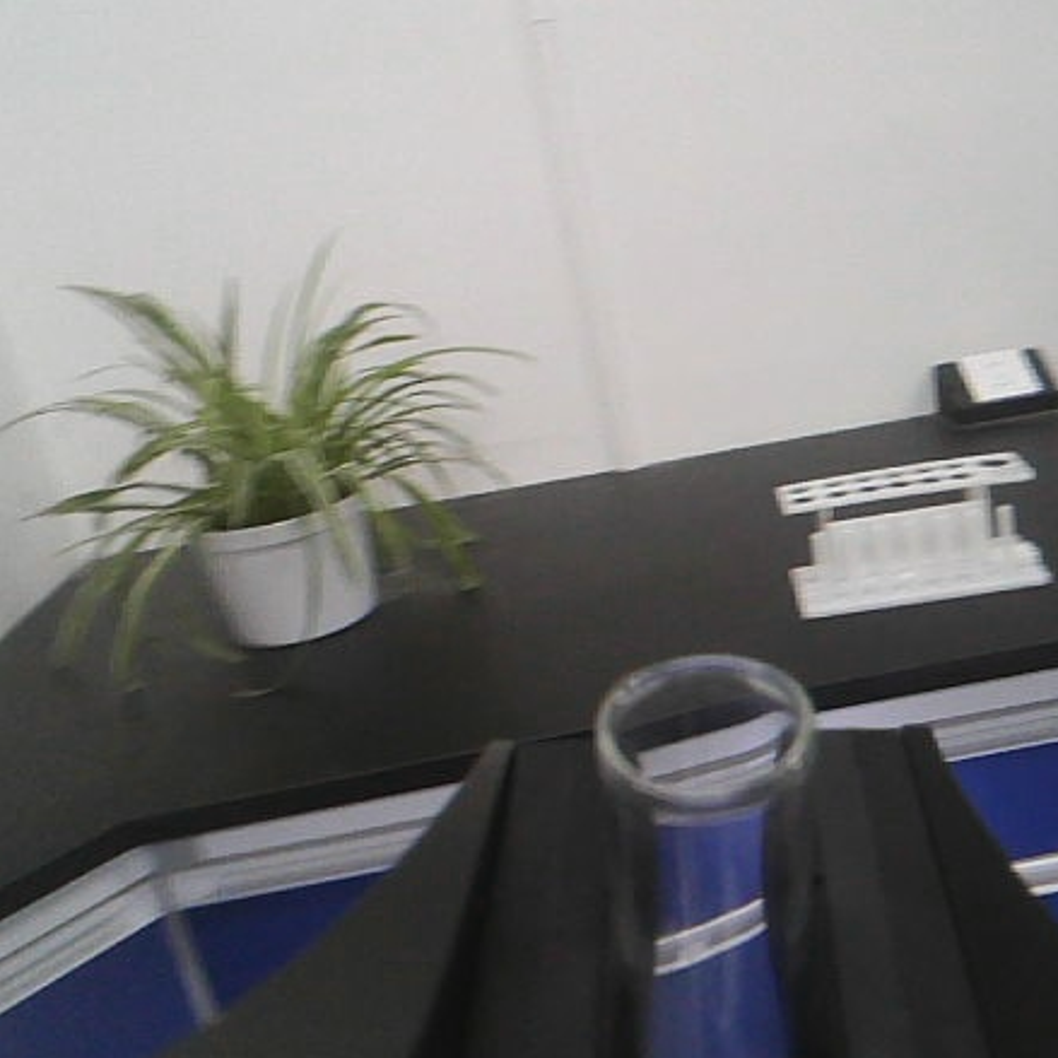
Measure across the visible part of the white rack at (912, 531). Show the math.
Physical size ≈ 12.3 cm
Endpoints: (903, 467), (923, 600)
Size in the image = √((923 − 903)² + (600 − 467)²) = 134 px
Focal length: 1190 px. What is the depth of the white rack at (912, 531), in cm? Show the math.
Depth = focal length × physical size / size in the image = 1190 × 12.3 / 134 = 109.2 cm
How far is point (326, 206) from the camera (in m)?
1.459
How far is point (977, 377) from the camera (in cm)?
158.3
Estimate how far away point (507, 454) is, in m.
1.580
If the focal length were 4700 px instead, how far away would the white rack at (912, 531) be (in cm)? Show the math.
Depth = focal length × physical size / size in the image = 4700 × 12.3 / 134 = 431.4 cm
